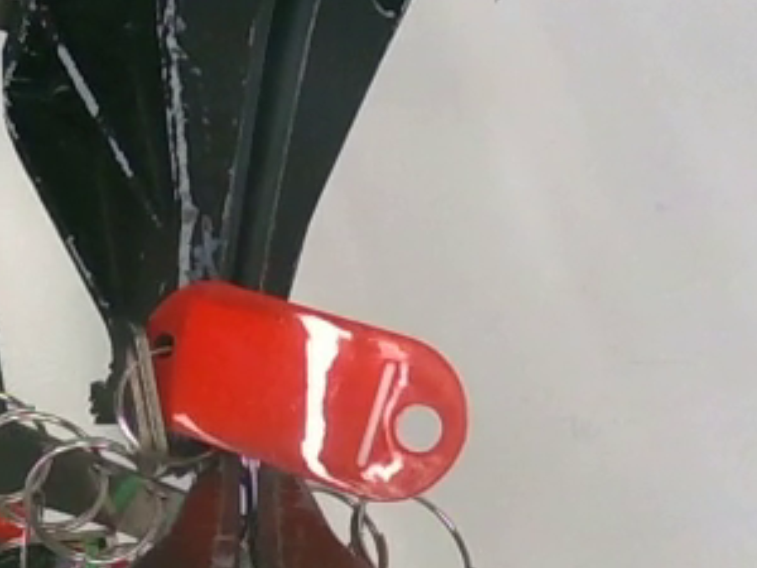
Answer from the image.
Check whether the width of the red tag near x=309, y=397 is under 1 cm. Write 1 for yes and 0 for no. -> 0
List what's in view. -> A red plastic tag, several metal rings, and dark scuffed gripper jaws over a pale surface.
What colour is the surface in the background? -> Pale grey, off-white
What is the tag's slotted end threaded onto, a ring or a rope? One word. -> Ring
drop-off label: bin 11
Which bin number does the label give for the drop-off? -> The label says bin 11.
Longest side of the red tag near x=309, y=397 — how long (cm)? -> Approximately 4.9 cm
